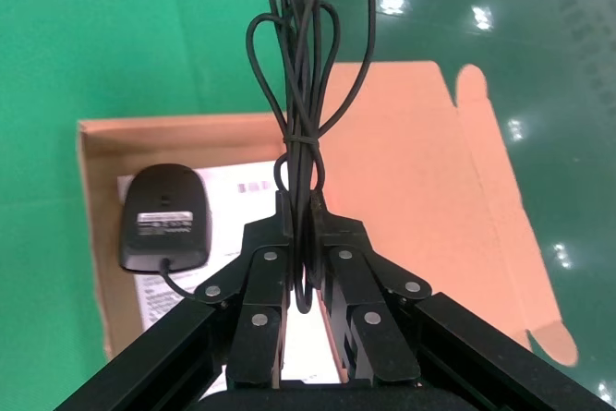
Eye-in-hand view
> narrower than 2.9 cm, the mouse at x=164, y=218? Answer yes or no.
No.
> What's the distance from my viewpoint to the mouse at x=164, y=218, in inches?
Approximately 10.7 in.
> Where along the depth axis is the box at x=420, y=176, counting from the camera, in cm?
Approximately 36.6 cm.
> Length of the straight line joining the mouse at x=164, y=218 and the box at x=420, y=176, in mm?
Approximately 230 mm.
